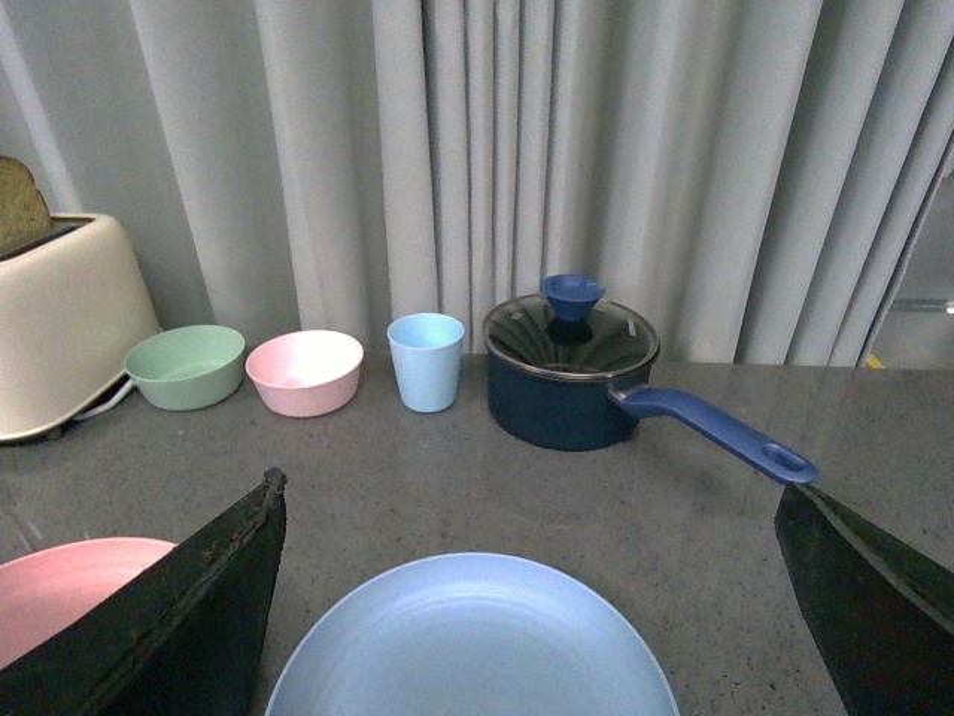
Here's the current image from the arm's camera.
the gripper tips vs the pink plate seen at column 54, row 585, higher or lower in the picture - Higher
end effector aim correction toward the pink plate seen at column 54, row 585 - Left: 289 millimeters; down: 251 millimeters
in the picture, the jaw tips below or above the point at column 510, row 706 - Above
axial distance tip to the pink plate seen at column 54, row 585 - 187 millimeters
